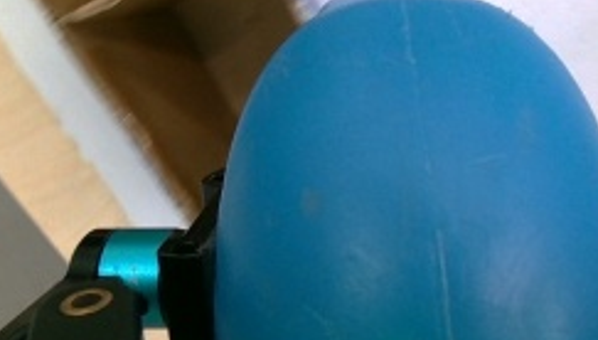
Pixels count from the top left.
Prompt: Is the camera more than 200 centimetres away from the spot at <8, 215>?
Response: no

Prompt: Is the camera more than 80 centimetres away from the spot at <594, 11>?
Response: no

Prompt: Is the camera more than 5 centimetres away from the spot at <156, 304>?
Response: yes

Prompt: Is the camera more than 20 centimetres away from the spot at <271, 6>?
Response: yes

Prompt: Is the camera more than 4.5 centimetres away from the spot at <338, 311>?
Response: yes

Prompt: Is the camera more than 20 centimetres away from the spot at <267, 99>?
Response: no

